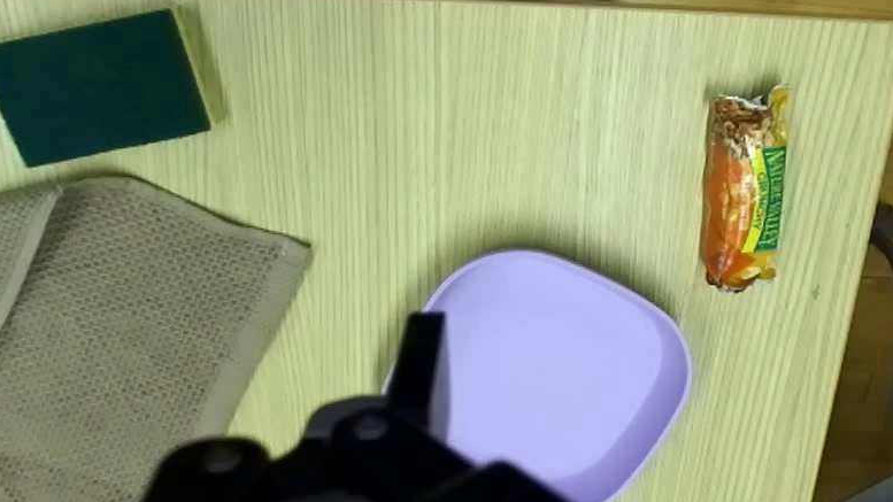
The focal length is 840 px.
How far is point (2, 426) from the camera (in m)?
0.562
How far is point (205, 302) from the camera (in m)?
0.535
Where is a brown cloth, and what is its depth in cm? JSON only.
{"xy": [56, 315], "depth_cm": 53.3}
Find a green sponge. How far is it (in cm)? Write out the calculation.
Location: (92, 85)
Opposite edges: (80, 26), (105, 151)
Apparent size = √((105 - 80)² + (151 - 26)²) = 127 px
Actual size ≈ 6.9 cm
Distance from the camera = focal length · actual size / apparent size = 840 · 6.9 / 127 = 45.6 cm
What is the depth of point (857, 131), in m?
0.516
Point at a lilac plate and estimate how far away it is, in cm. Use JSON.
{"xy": [568, 352], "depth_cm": 56.1}
